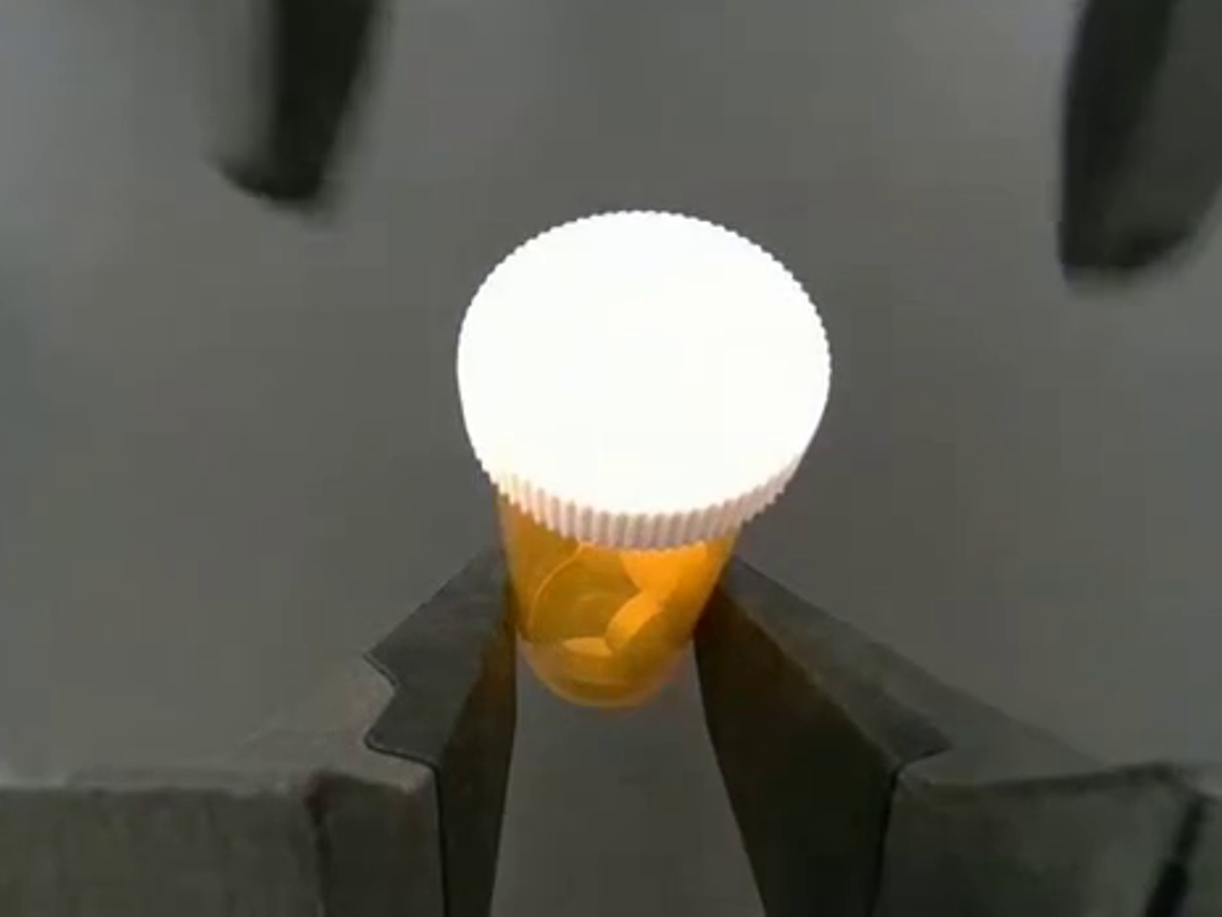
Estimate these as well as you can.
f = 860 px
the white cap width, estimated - 3 cm
